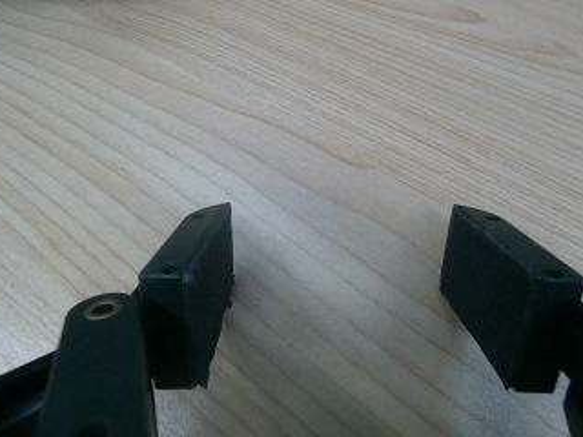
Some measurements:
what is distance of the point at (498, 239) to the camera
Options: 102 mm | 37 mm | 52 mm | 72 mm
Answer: 72 mm
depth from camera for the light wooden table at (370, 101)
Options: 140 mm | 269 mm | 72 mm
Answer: 140 mm
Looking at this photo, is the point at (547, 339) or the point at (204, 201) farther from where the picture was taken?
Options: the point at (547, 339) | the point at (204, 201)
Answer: the point at (204, 201)
